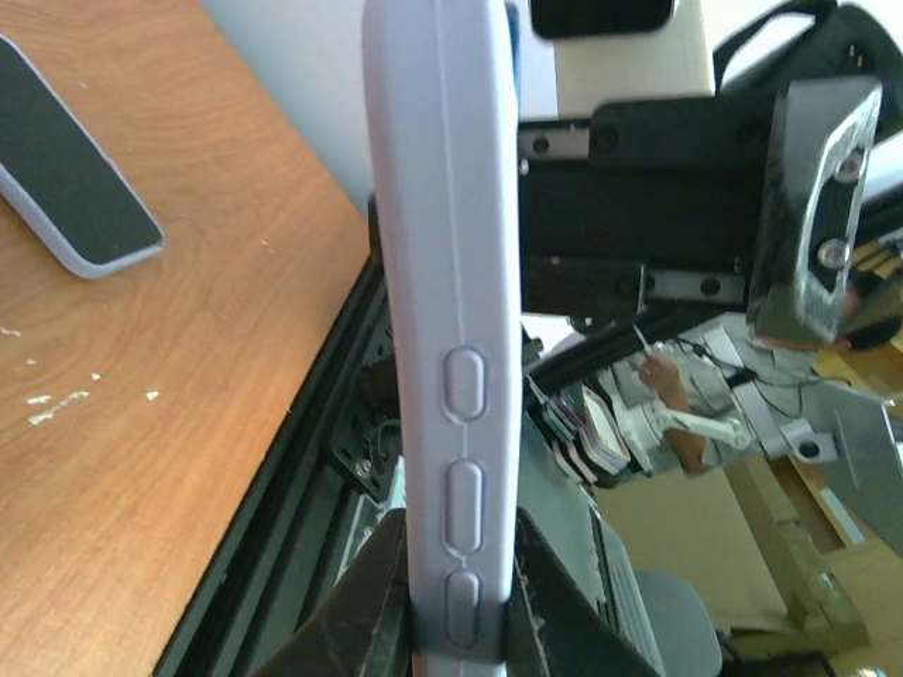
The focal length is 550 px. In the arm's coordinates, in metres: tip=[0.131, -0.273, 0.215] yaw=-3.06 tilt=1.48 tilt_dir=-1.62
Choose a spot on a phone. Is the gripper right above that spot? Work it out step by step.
Phone: at (64, 186)
Going straight down, the gripper lands: below the picture
Offset right in the picture: about -0.113 m
Offset up in the picture: about 0.242 m
Picture right, in the arm's axes = (cos(yaw), sin(yaw)) = (cos(-3.06), sin(-3.06)) = (-0.997, -0.082)
Picture up, in the arm's axes = (-sin(yaw), cos(yaw)) = (0.082, -0.997)
Move = offset right * picture right + offset up * picture up = -0.113 * (-0.997, -0.082) + 0.242 * (0.082, -0.997) = (0.133, -0.232) m
Target = tip + move = (0.131, -0.273) + (0.133, -0.232) = (0.264, -0.505) m
Distance to move = sqrt(0.133^2 + (-0.232)^2) = 0.267 m
Lined up (within 0.02 m)? 0.267 >= 0.02, so no
